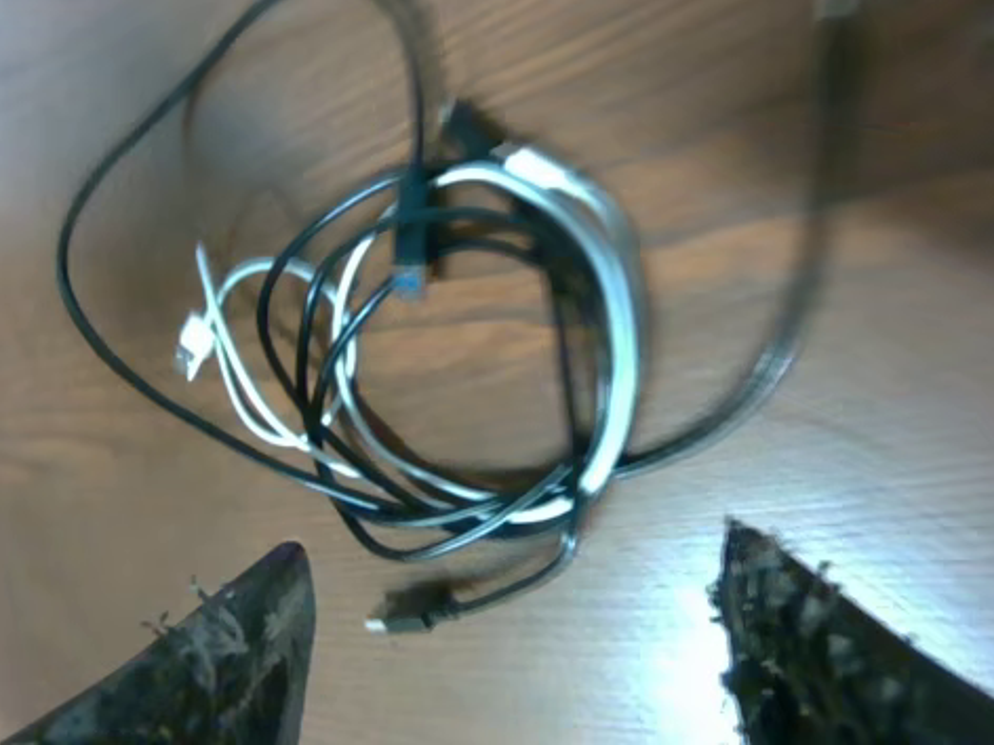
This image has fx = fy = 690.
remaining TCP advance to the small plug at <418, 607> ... 12cm
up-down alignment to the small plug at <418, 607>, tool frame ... 12cm down
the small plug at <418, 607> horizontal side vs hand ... Left
